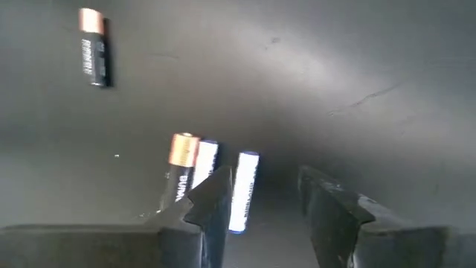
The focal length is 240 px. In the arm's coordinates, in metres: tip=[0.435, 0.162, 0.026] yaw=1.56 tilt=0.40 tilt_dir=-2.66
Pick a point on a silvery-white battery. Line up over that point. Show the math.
Silvery-white battery: pixel (248, 158)
Going straight down, the gripper lands at: (265, 170)
Offset right in the picture ≈ -0.008 m
Offset up in the picture ≈ 0.006 m
Picture right, in the arm's axes = (cos(yaw), sin(yaw)) = (cos(1.56), sin(1.56)) = (0.011, 1.000)
Picture up, in the arm's axes = (-sin(yaw), cos(yaw)) = (-1.000, 0.011)
Move = offset right · picture right + offset up · picture up = -0.008 · (0.011, 1.000) + 0.006 · (-1.000, 0.011) = (-0.006, -0.008) m
Target = tip + move = (0.435, 0.162) + (-0.006, -0.008) = (0.429, 0.154) m
Distance to move = √((-0.006)² + (-0.008)²) = 0.010 m
Lined up before the move (within 0.02 m)? 0.010 < 0.02, so yes
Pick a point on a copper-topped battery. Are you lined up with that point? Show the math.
Copper-topped battery: pixel (186, 142)
Going straight down, the gripper lands at: (265, 170)
Offset right in the picture ≈ -0.038 m
Offset up in the picture ≈ 0.015 m
Picture right, in the arm's axes = (cos(yaw), sin(yaw)) = (cos(1.56), sin(1.56)) = (0.011, 1.000)
Picture up, in the arm's axes = (-sin(yaw), cos(yaw)) = (-1.000, 0.011)
Move = offset right · picture right + offset up · picture up = -0.038 · (0.011, 1.000) + 0.015 · (-1.000, 0.011) = (-0.015, -0.038) m
Target = tip + move = (0.435, 0.162) + (-0.015, -0.038) = (0.420, 0.124) m
Distance to move = √((-0.015)² + (-0.038)²) = 0.041 m
Lined up (within 0.02 m)? 0.041 ≥ 0.02, so no
